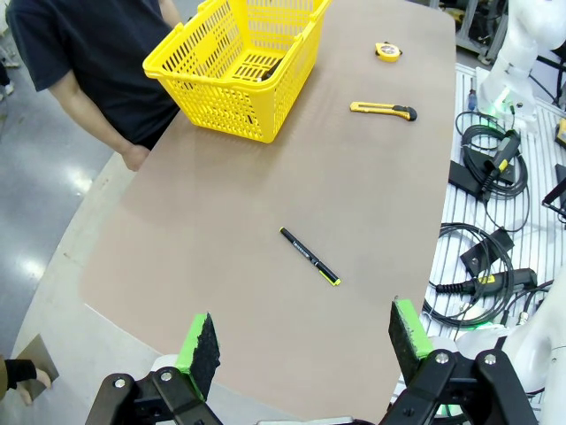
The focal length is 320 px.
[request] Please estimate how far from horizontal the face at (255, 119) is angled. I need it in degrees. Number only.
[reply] 82
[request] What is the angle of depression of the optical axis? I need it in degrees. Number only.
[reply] 64
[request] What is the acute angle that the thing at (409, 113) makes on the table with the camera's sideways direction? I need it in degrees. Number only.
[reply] 12
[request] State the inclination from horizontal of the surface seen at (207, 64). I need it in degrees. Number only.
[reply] 83
